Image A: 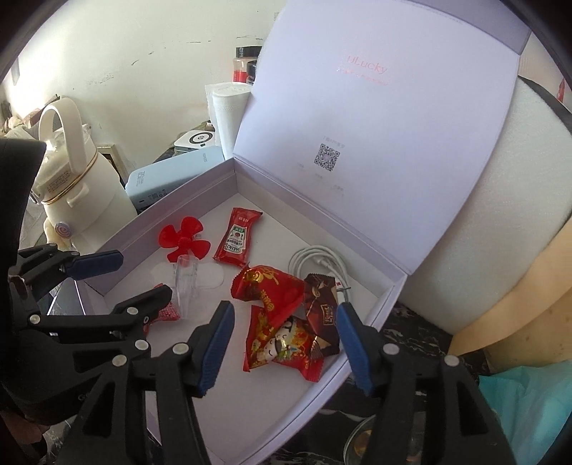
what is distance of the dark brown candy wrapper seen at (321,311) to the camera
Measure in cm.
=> Roughly 16.6 centimetres.
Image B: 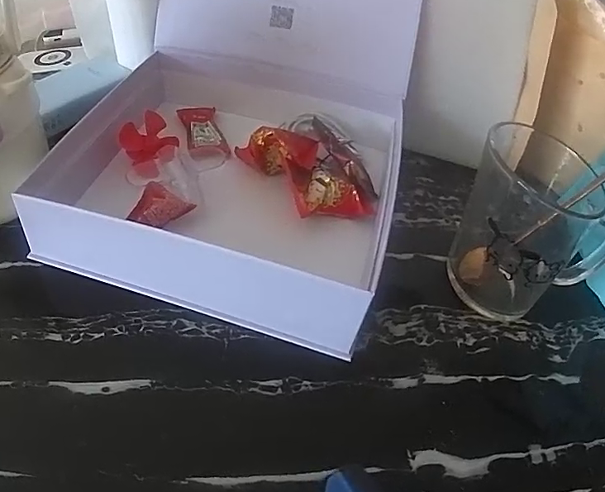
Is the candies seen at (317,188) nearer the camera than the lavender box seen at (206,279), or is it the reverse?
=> The lavender box.
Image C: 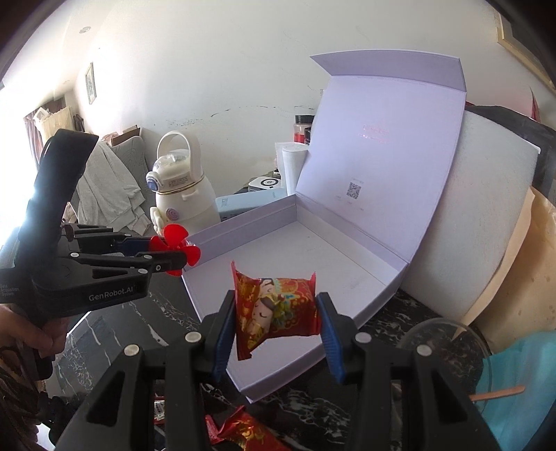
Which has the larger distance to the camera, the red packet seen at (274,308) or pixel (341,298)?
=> Pixel (341,298).
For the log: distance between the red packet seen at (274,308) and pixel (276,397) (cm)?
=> Roughly 13.7 centimetres.
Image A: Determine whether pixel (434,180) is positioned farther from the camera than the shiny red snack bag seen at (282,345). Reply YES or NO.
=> NO.
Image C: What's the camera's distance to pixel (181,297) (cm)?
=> Roughly 27.8 centimetres.
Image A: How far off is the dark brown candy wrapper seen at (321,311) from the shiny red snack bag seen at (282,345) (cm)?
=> Roughly 4.0 centimetres.
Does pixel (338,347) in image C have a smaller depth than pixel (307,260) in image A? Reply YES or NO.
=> YES.
